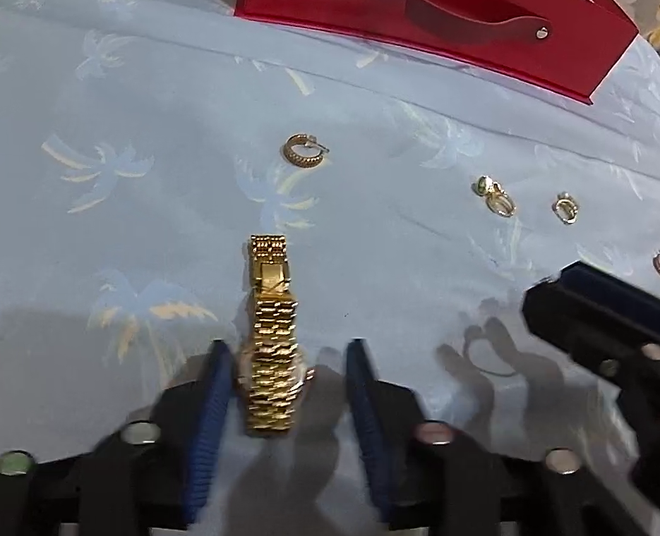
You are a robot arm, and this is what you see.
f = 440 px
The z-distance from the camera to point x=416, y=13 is 9.3in.
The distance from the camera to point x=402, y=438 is 3.3in.
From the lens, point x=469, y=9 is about 10.2in away.
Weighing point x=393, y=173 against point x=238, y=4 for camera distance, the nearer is point x=393, y=173.
